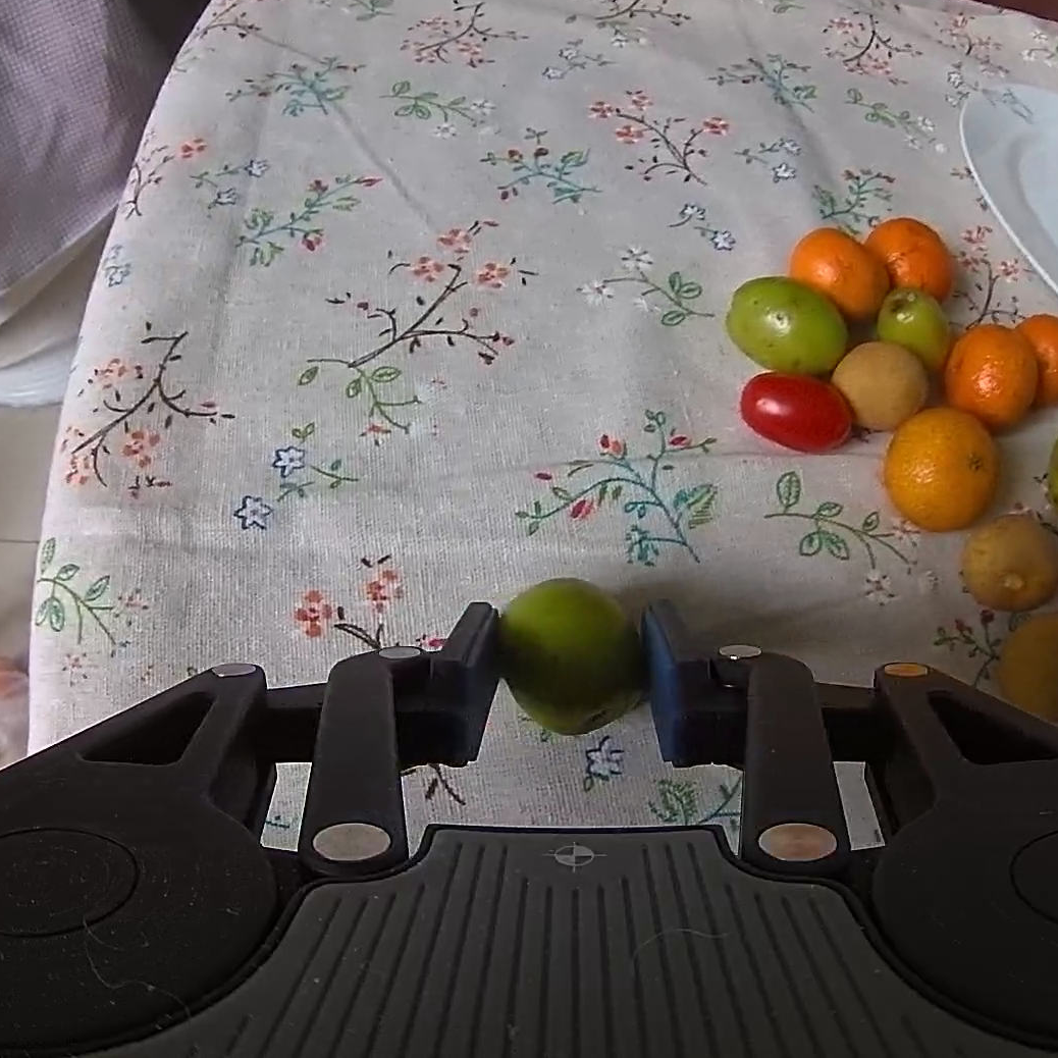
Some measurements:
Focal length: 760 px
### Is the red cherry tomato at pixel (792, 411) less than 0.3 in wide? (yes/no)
no

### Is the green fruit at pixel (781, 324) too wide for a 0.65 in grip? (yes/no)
yes

